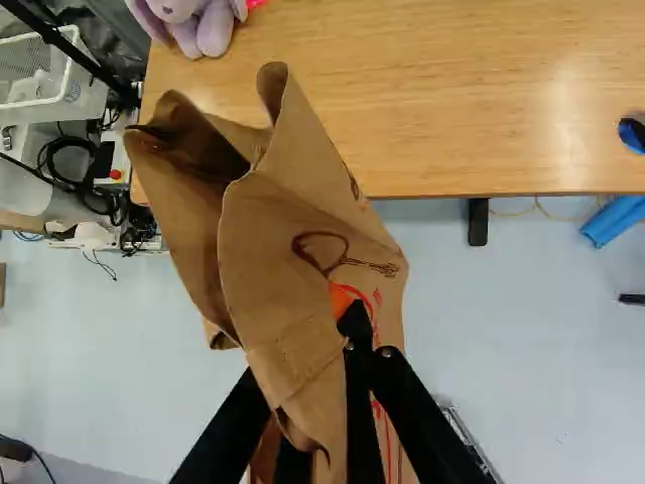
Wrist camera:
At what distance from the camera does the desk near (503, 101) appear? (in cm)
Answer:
Roughly 41.5 cm.
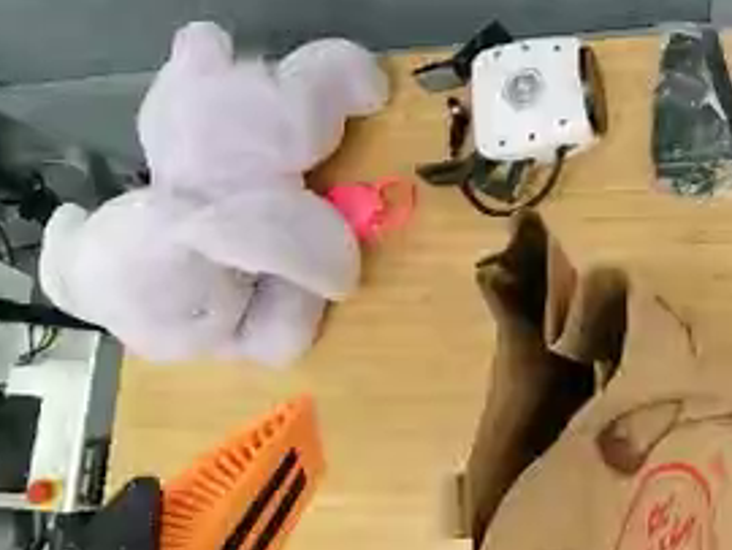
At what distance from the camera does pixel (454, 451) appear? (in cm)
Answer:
Roughly 55.2 cm.
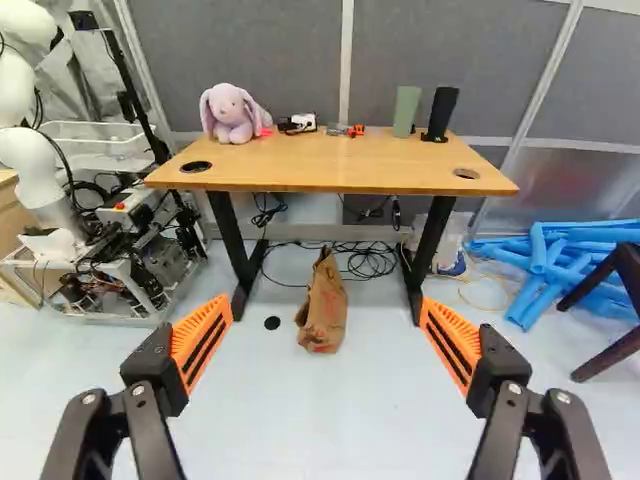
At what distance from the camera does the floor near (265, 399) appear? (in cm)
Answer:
Roughly 88.4 cm.
